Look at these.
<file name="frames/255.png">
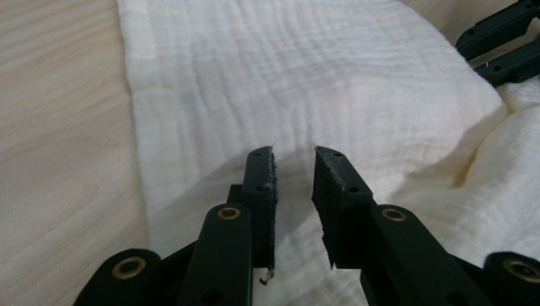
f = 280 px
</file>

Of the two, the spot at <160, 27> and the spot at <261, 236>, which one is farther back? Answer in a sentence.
I think the spot at <160, 27>.
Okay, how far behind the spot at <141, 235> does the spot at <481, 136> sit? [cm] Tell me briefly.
Estimated 2.3 cm.
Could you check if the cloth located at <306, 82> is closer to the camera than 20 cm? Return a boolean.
True
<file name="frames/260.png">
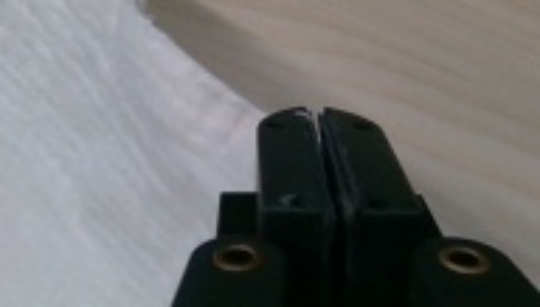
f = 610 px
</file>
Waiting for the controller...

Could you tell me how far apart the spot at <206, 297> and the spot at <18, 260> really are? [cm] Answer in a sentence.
I'd say 17.9 cm.
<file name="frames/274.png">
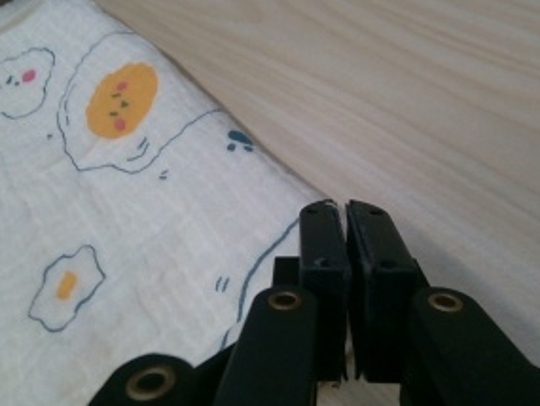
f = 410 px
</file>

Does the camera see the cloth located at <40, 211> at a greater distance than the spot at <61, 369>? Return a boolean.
True
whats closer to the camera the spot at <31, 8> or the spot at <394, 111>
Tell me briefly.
Closer: the spot at <394, 111>
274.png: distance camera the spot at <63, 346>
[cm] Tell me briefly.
Close to 12.6 cm.
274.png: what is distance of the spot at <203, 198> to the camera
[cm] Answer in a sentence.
The spot at <203, 198> sits about 14.2 cm away.
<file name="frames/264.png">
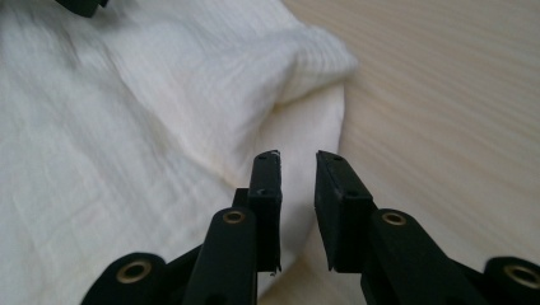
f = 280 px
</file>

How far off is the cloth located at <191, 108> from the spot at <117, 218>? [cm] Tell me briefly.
~7.5 cm
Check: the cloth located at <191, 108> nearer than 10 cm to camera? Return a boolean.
False
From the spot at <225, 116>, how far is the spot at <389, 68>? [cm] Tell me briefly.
Estimated: 11.9 cm.
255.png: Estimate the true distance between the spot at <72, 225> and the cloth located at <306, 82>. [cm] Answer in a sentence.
My estimate is 11.1 cm.
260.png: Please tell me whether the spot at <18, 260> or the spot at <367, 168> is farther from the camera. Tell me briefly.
The spot at <18, 260>, I'd say.
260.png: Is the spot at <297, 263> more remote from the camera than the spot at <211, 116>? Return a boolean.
False
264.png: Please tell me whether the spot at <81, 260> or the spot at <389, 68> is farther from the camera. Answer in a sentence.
The spot at <389, 68> is further.
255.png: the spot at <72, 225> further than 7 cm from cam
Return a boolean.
True
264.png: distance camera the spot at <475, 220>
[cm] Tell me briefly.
Depth: 13.5 cm.
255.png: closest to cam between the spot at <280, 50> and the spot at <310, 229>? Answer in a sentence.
It's the spot at <310, 229>.
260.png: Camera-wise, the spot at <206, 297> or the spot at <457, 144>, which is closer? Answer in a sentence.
The spot at <206, 297> is closest.
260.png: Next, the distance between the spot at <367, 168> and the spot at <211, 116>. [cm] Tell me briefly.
~9.2 cm
